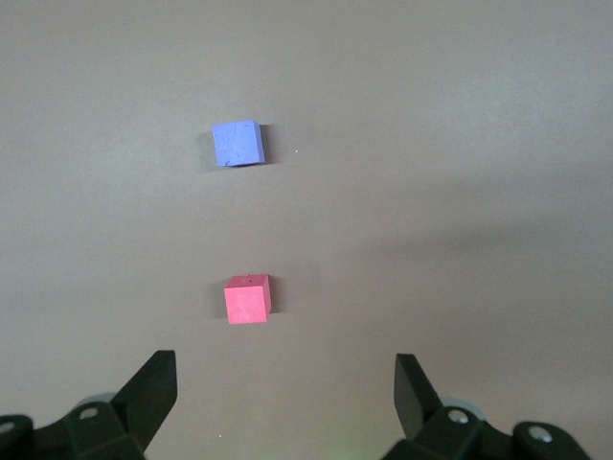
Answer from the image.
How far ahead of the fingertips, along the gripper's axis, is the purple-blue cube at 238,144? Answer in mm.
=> about 378 millimetres
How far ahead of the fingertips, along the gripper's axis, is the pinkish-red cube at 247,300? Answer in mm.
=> about 401 millimetres
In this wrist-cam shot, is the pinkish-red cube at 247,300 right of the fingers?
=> no
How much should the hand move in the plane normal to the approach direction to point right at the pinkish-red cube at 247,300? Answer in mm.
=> left: 86 millimetres / down: 75 millimetres
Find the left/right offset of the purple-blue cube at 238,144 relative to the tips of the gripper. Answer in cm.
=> left: 9.2 centimetres
